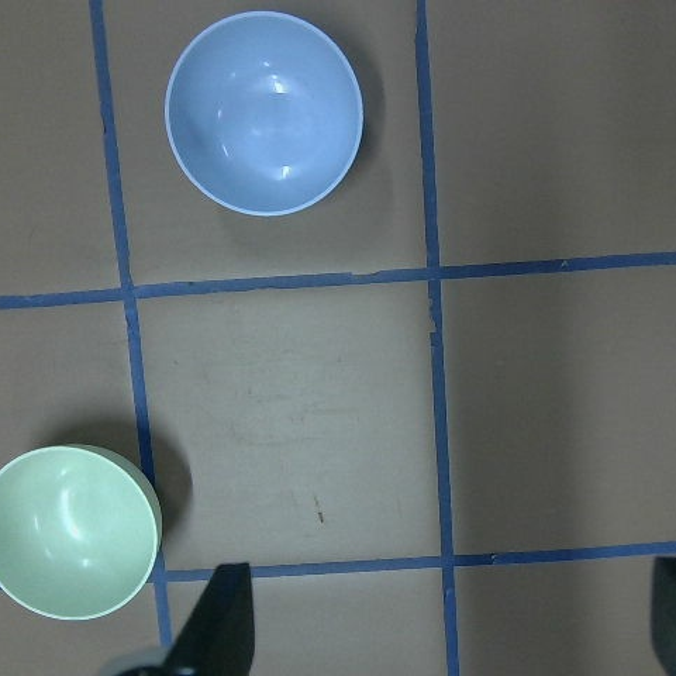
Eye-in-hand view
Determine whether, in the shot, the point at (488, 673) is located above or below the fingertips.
Below.
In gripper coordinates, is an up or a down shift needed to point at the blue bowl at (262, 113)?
Up.
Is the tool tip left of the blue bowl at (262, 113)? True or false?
false
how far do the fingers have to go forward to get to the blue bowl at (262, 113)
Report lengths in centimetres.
About 35 cm.
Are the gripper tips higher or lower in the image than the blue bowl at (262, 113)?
Lower.
